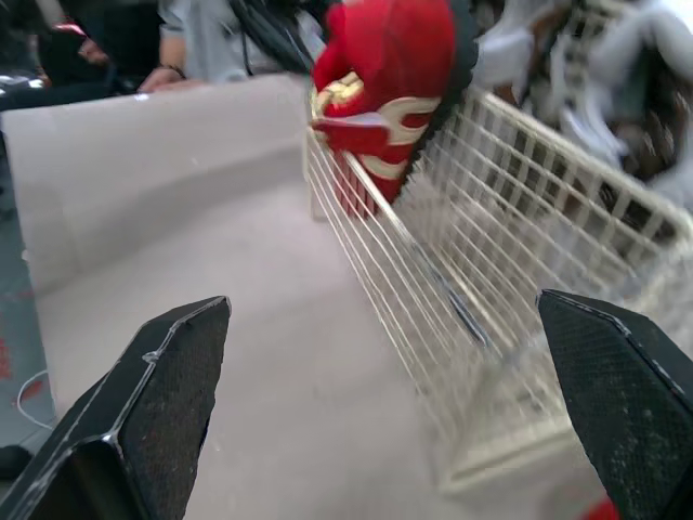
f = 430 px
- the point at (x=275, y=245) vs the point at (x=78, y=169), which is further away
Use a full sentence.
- Comparing the point at (x=275, y=245) with the point at (x=78, y=169), the object at greater depth is the point at (x=78, y=169).
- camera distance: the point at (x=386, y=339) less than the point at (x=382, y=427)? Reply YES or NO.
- NO
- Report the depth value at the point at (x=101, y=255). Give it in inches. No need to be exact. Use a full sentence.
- The distance from the camera to the point at (x=101, y=255) is 12in.
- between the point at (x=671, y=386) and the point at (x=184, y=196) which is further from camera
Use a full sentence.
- Of the point at (x=671, y=386) and the point at (x=184, y=196), the camera is farther from the point at (x=184, y=196).
